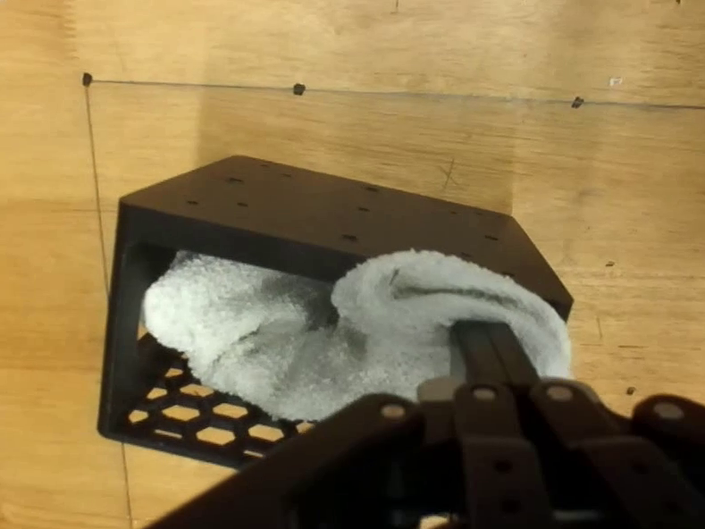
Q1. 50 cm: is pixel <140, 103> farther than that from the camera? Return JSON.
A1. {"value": false}

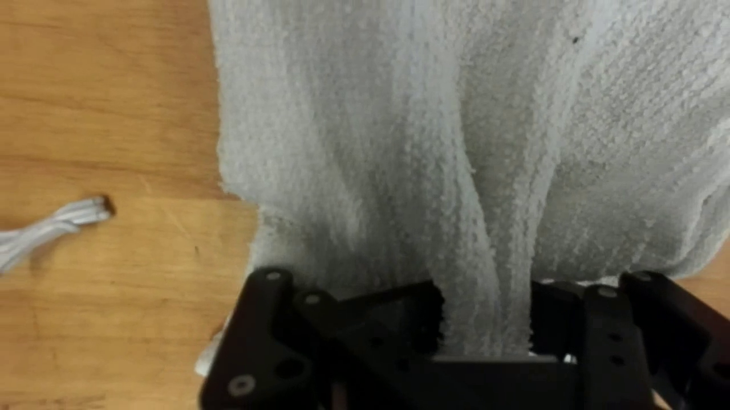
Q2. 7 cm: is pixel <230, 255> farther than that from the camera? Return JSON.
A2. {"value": true}

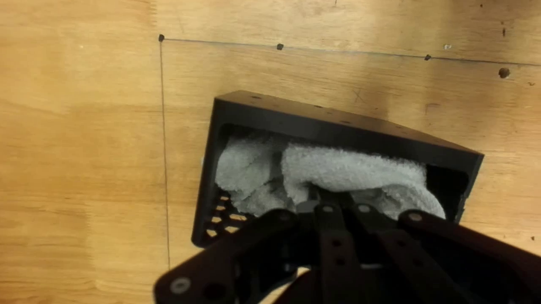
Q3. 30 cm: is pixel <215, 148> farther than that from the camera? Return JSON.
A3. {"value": false}

